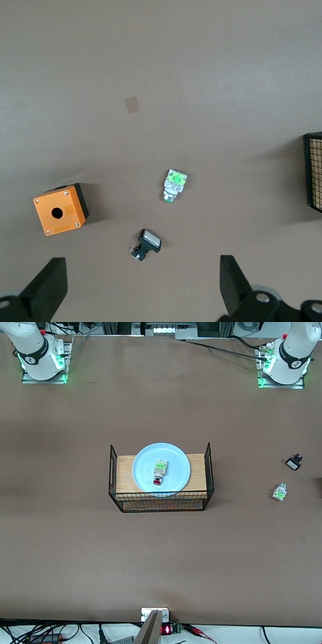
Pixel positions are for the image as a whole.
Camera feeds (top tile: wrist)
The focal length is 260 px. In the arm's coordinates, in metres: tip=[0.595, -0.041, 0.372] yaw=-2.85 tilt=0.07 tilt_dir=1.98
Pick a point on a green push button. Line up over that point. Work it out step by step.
Green push button: at (174, 184)
Spot straight below the gripper: (154, 164)
Gap right in the picture ~ 0.040 m
Gap up in the picture ~ -0.037 m
Picture right, in the arm's axes = (cos(yaw), sin(yaw)) = (cos(-2.85), sin(-2.85)) = (-0.958, -0.287)
Picture up, in the arm's axes = (-sin(yaw), cos(yaw)) = (0.287, -0.958)
Move = gap right * picture right + gap up * picture up = 0.040 * (-0.958, -0.287) + (-0.037) * (0.287, -0.958) = (-0.049, 0.024) m
New position = tip + move = (0.595, -0.041) + (-0.049, 0.024) = (0.546, -0.017) m
Distance to move = sqrt((-0.049)**2 + 0.024**2) = 0.055 m
Lined up to begin with (within 0.02 m)? 0.055 >= 0.02, so no
